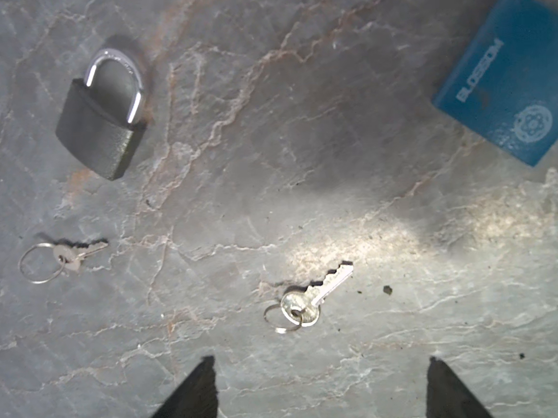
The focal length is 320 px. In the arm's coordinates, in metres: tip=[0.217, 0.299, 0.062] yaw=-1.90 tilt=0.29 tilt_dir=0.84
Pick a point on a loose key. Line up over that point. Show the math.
Loose key: pixel (313, 299)
Where the gripper would land: (350, 273)
Gap right in the picture ≈ -0.017 m
Gap up in the picture ≈ -0.015 m
Picture right, in the arm's axes = (cos(yaw), sin(yaw)) = (cos(-1.90), sin(-1.90)) = (-0.323, -0.946)
Picture up, in the arm's axes = (-sin(yaw), cos(yaw)) = (0.946, -0.323)
Move = gap right · picture right + gap up · picture up = -0.017 · (-0.323, -0.946) + (-0.015) · (0.946, -0.323) = (-0.009, 0.021) m
Goal = tip + move = (0.217, 0.299) + (-0.009, 0.021) = (0.208, 0.320) m
Length of the move = √((-0.009)² + 0.021²) = 0.023 m
Lined up already (within 0.02 m)? 0.023 ≥ 0.02, so no
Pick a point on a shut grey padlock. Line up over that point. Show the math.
Shut grey padlock: pixel (101, 126)
Where the gripper would land: (350, 273)
Gap right in the picture ≈ -0.104 m
Gap up in the picture ≈ 0.057 m
Picture right, in the arm's axes = (cos(yaw), sin(yaw)) = (cos(-1.90), sin(-1.90)) = (-0.323, -0.946)
Picture up, in the arm's axes = (-sin(yaw), cos(yaw)) = (0.946, -0.323)
Move = gap right · picture right + gap up · picture up = -0.104 · (-0.323, -0.946) + 0.057 · (0.946, -0.323) = (0.088, 0.080) m
Goal = tip + move = (0.217, 0.299) + (0.088, 0.080) = (0.305, 0.379) m
Length of the move = √(0.088² + 0.080²) = 0.119 m
Lined up already (within 0.02 m)? 0.119 ≥ 0.02, so no
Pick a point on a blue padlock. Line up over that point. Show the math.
Blue padlock: pixel (528, 76)
Where the gripper would land: (350, 273)
Gap right in the picture ≈ 0.051 m
Gap up in the picture ≈ 0.078 m
Picture right, in the arm's axes = (cos(yaw), sin(yaw)) = (cos(-1.90), sin(-1.90)) = (-0.323, -0.946)
Picture up, in the arm's axes = (-sin(yaw), cos(yaw)) = (0.946, -0.323)
Move = gap right · picture right + gap up · picture up = 0.051 · (-0.323, -0.946) + 0.078 · (0.946, -0.323) = (0.057, -0.073) m
Goal = tip + move = (0.217, 0.299) + (0.057, -0.073) = (0.274, 0.226) m
Length of the move = √(0.057² + (-0.073)²) = 0.093 m
Lined up already (within 0.02 m)? 0.093 ≥ 0.02, so no
